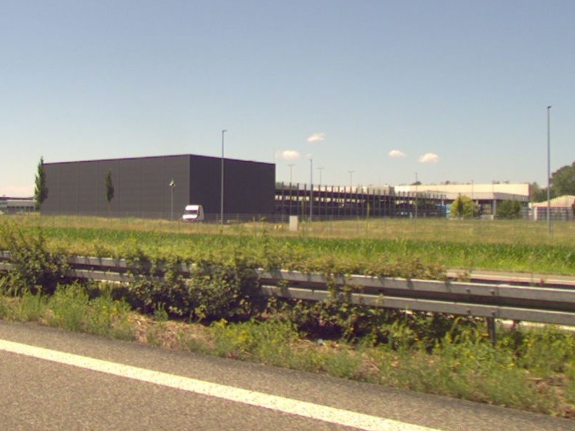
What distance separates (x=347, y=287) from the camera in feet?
25.5

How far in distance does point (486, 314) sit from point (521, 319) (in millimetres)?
299

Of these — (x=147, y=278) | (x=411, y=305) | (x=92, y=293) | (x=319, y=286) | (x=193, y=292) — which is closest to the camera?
(x=411, y=305)

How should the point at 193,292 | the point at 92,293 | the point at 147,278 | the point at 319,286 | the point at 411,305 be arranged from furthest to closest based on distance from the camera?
the point at 92,293 → the point at 147,278 → the point at 193,292 → the point at 319,286 → the point at 411,305

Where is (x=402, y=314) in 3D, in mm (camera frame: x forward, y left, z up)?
(7829, -1136, -982)

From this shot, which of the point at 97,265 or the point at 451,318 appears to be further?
the point at 97,265

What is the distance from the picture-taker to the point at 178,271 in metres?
9.00

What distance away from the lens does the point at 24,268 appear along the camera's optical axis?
10.3 metres

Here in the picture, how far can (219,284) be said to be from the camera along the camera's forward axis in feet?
28.3

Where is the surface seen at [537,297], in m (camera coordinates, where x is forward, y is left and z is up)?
(6.95, -2.14, -0.70)

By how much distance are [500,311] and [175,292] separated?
384 cm

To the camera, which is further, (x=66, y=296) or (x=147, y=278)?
(x=66, y=296)

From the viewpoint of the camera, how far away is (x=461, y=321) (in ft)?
25.0

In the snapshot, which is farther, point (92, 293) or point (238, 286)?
point (92, 293)

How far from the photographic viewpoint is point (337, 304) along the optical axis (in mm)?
8014

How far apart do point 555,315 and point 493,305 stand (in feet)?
1.74

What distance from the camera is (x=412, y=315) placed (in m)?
7.78

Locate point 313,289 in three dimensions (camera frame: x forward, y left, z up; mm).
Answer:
(8173, -252, -789)

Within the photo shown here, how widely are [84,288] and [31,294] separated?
1.06m

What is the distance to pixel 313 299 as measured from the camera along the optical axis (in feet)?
26.8

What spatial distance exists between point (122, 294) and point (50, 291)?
1145mm

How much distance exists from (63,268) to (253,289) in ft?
10.6

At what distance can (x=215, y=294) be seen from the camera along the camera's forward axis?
28.4ft
